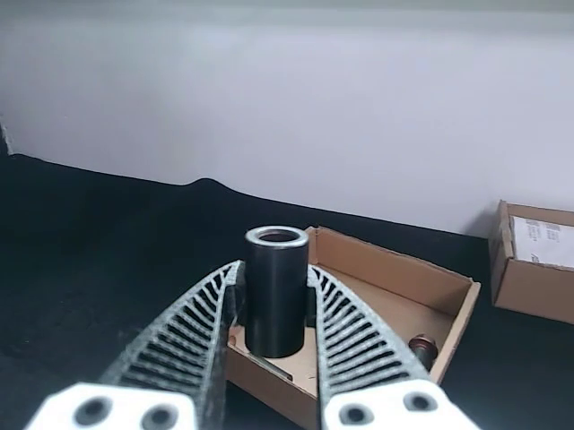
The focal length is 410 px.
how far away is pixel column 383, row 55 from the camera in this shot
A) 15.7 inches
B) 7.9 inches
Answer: A)
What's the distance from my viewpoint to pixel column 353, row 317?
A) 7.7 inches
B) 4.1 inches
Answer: B)
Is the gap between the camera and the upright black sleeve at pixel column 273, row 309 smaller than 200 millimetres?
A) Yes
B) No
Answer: A)
